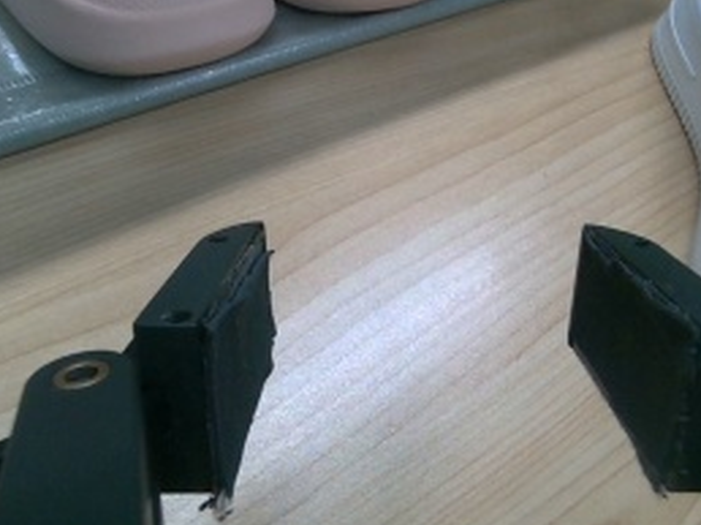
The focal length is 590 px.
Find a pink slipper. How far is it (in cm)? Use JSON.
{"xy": [134, 12], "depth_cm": 18.9}
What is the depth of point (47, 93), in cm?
19.9
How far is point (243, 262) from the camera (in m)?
0.09
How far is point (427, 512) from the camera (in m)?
0.16
